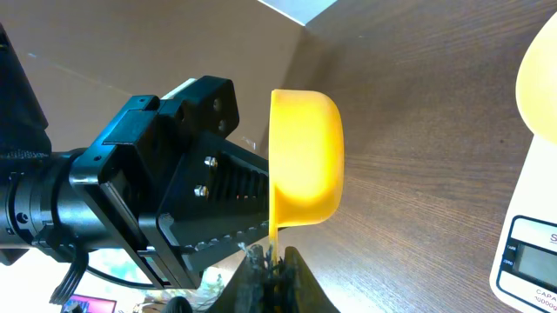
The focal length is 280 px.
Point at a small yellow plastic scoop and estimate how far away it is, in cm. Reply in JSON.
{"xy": [306, 143], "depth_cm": 9.9}
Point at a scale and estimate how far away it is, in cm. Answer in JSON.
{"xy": [523, 278], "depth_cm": 19.1}
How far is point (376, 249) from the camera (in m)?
0.335
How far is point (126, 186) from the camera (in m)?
0.124
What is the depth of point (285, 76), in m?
0.909
